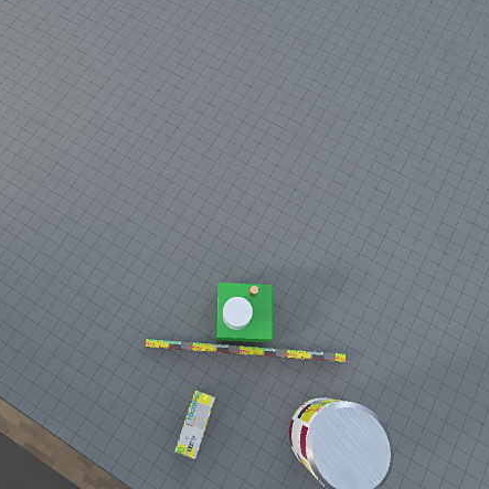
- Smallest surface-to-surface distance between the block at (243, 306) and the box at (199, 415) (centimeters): 6
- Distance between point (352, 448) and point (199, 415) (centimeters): 16
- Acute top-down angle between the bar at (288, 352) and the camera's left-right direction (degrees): 3
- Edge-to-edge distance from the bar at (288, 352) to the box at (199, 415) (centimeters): 4
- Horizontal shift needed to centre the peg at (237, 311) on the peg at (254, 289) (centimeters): 3
